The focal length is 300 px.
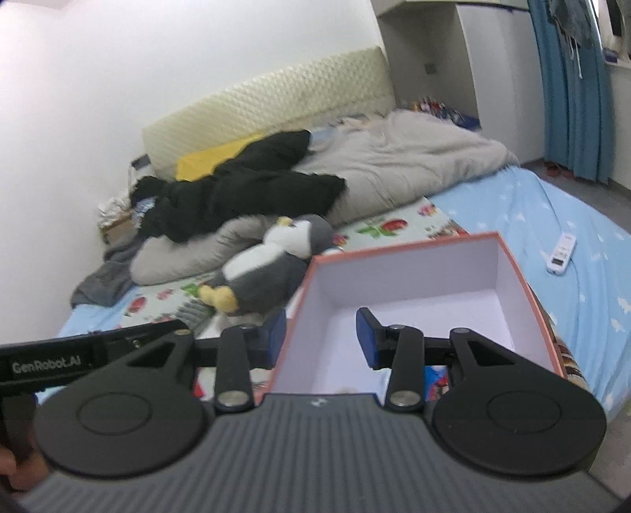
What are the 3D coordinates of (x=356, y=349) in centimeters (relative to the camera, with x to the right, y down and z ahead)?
(5.7, 16.1, 43.5)

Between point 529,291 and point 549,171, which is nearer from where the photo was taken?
point 529,291

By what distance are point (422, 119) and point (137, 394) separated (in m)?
1.355

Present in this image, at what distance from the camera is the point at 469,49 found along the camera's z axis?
132.9 cm

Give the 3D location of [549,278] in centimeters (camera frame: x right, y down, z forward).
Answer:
(40.7, 5.8, 39.9)

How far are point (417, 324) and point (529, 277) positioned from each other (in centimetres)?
23.0

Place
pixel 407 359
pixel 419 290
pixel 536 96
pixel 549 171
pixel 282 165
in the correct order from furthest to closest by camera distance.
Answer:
pixel 549 171, pixel 536 96, pixel 282 165, pixel 419 290, pixel 407 359

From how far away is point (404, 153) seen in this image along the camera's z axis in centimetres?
92.2

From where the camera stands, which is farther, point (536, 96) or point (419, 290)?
point (536, 96)

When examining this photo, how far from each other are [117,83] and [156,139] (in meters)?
0.603

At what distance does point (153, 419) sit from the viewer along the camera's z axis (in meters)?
0.048

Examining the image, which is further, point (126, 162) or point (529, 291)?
point (126, 162)

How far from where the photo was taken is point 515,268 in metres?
0.315

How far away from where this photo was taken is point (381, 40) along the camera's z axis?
1648mm

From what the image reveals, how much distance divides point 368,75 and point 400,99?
295 mm

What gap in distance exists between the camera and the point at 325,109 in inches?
71.99

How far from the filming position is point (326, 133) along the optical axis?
1178mm

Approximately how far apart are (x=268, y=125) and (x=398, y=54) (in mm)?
1072

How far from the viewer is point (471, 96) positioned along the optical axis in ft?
5.024

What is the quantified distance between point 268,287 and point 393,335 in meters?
0.436

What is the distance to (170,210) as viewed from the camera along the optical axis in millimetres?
810

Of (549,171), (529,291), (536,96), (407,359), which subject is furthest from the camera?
(549,171)

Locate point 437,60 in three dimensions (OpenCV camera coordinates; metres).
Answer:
(0.851, -1.344, 1.691)
